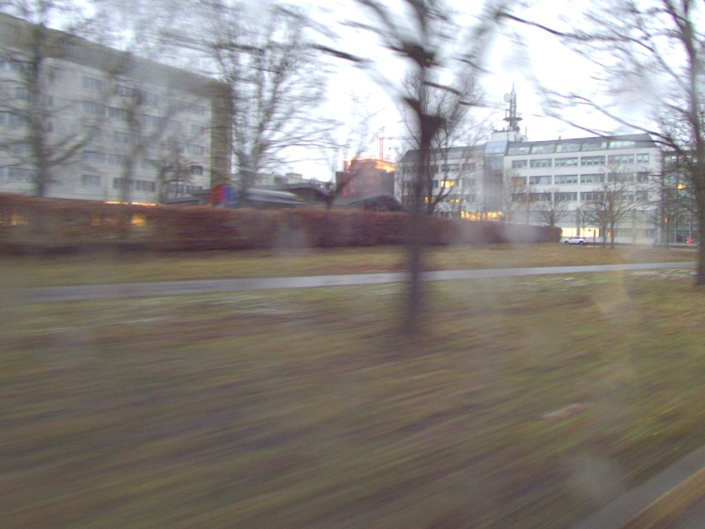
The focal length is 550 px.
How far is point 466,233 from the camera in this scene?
1725 inches

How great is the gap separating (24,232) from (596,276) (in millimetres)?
17598

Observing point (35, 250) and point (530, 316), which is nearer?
point (530, 316)

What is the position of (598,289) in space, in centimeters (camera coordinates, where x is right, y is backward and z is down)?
(598, -1311, 59)

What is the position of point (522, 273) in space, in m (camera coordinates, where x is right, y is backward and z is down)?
(5.31, -16.98, 0.28)

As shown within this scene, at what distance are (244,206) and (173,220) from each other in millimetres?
8372

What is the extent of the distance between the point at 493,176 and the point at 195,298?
4570 centimetres

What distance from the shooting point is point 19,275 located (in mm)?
12887

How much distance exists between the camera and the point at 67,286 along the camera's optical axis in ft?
36.9

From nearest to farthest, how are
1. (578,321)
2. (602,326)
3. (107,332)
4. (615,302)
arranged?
(107,332)
(602,326)
(578,321)
(615,302)

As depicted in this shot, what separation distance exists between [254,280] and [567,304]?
7116mm

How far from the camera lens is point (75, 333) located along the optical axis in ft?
23.1

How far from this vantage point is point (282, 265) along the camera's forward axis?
17.4m

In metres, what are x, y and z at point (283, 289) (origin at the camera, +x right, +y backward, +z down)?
(-1.38, -11.29, 0.48)

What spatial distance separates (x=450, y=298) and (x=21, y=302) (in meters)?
7.35

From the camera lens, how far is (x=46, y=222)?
18.2 meters

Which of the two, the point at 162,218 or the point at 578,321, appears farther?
the point at 162,218

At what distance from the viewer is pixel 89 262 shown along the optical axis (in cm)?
1737

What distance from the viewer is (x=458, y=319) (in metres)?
8.21

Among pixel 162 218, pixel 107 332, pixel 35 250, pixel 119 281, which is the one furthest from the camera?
pixel 162 218

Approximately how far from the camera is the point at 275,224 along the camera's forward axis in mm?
25934

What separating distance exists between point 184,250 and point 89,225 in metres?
3.78

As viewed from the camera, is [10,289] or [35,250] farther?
[35,250]
